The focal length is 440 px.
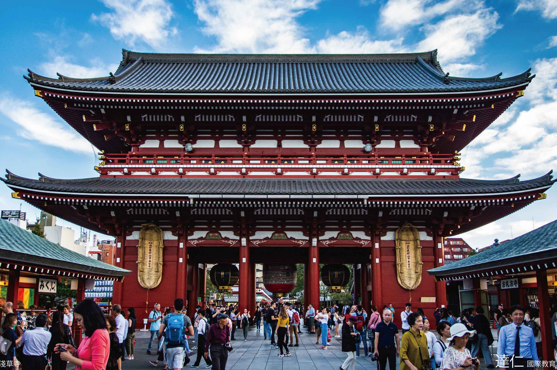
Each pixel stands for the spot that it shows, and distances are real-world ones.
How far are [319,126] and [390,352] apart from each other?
1491 cm

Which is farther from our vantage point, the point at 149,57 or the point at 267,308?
the point at 149,57

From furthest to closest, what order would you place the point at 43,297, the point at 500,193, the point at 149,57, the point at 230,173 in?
the point at 43,297, the point at 149,57, the point at 230,173, the point at 500,193

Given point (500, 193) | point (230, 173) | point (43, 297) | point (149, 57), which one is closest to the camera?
point (500, 193)

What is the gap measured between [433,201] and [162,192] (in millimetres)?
12027

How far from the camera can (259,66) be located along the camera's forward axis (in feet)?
104

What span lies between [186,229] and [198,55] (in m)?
15.4

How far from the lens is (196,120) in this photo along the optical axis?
2315 cm

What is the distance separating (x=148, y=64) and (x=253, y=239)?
53.1 ft

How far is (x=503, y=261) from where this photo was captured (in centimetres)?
1174

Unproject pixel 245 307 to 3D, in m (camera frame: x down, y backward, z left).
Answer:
(5.94, -21.64, 1.63)

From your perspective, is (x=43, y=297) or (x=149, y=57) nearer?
(x=149, y=57)

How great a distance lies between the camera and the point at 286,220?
22.7m

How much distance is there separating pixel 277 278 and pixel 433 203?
1136cm

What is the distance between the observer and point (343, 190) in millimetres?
19807

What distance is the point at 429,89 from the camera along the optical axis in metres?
21.2

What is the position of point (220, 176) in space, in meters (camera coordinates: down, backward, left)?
(-0.46, -22.83, 3.01)

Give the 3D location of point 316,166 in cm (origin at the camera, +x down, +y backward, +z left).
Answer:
(-97, -2271, -196)

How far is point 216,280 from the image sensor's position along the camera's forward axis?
25.2m

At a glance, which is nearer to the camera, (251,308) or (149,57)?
(251,308)

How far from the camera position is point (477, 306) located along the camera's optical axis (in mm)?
14368

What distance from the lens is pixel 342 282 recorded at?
24904 mm

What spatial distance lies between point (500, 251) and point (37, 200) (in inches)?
741
